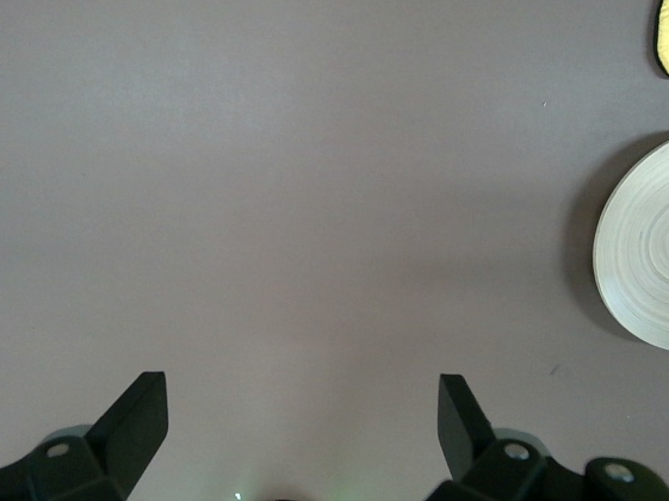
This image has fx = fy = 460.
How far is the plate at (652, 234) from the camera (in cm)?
63.5
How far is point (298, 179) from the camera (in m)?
0.624
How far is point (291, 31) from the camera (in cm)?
58.9
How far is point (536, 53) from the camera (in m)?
0.589
